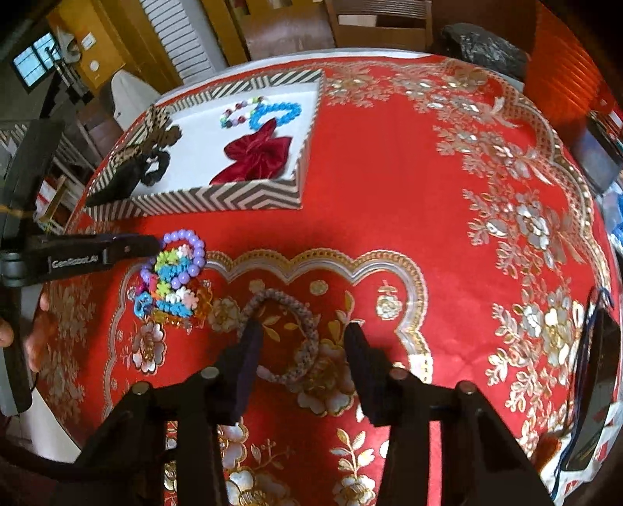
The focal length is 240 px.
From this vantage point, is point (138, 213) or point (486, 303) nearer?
point (486, 303)

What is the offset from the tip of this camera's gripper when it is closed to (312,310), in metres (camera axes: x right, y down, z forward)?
(0.007, -0.007, 0.024)

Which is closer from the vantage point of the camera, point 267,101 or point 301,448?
point 301,448

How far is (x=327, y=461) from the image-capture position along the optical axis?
111 millimetres

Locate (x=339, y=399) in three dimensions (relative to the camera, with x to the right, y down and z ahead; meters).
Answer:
(0.023, 0.081, 0.127)

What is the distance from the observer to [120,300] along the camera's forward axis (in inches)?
7.58

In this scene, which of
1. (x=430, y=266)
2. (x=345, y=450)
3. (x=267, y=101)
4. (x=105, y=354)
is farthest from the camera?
(x=267, y=101)

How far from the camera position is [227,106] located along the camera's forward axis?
303mm

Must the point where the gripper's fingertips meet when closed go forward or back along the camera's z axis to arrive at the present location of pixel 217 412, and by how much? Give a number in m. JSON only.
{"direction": "back", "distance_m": 0.065}

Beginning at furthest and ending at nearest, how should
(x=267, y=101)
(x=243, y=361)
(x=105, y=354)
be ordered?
(x=267, y=101) > (x=105, y=354) > (x=243, y=361)

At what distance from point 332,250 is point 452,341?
105 millimetres

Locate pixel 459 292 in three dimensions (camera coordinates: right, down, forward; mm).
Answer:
(109, 18, 137)

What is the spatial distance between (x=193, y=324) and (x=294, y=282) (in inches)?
3.36

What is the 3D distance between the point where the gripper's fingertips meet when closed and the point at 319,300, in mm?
32

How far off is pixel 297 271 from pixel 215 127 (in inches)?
10.18

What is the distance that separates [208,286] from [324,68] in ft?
1.366

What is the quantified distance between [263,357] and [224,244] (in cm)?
9.7

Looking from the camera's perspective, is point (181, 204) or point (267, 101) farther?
point (267, 101)

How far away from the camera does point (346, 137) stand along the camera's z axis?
21.9 cm

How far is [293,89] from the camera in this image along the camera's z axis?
0.901 feet

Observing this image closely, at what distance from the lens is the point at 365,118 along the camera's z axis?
23.0cm

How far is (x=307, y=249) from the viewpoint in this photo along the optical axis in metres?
0.173

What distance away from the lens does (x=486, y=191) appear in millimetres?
163

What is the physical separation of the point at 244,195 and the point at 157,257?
0.327ft

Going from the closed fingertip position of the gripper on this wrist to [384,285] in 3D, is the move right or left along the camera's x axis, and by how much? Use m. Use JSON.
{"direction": "right", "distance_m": 0.054}

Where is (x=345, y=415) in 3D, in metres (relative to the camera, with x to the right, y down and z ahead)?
(0.027, 0.091, 0.122)

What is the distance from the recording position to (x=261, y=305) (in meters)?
0.162
